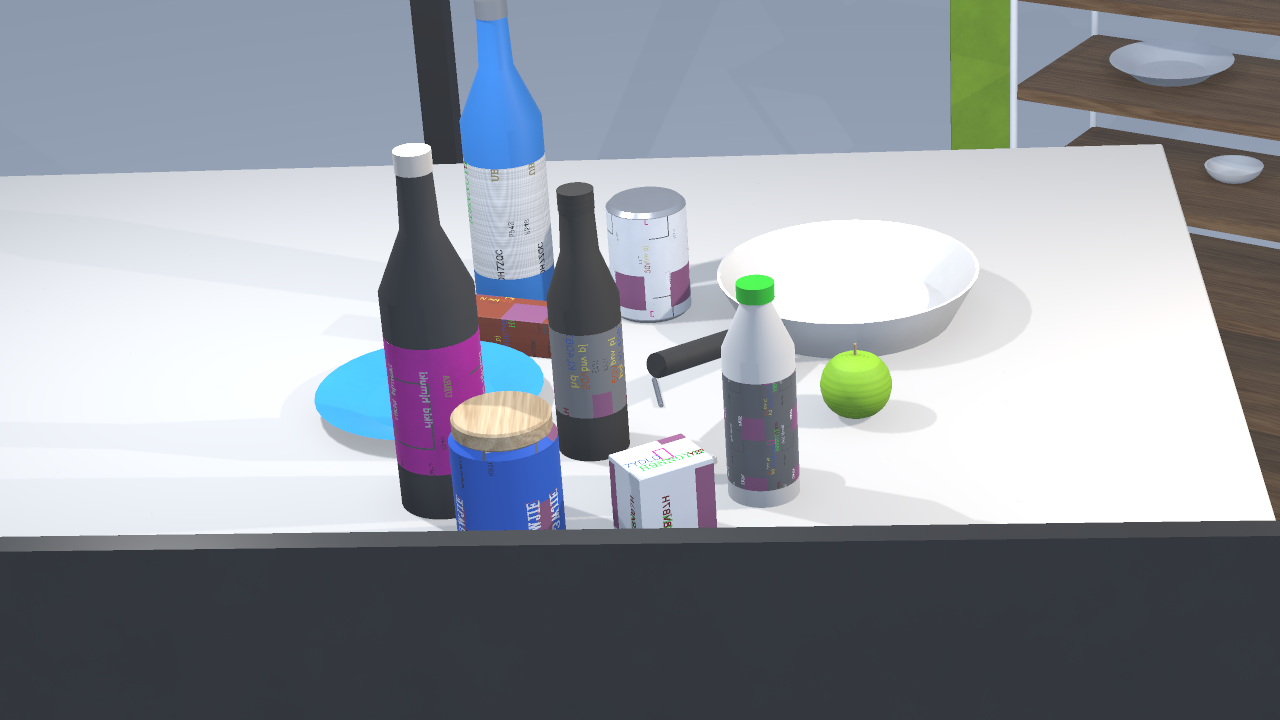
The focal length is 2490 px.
range offset the pan near x=845, y=288 behind the bottle near x=760, y=400 - 0.41m
Euclidean distance the jar near x=506, y=464 to the bottle near x=760, y=400 - 0.21m
distance from the spot at x=592, y=454 to the pan near x=845, y=288 - 0.39m
deeper object, the spot at x=530, y=354 vs the jar near x=506, y=464 - the spot at x=530, y=354
camera range to the spot at x=732, y=102 - 5.17m
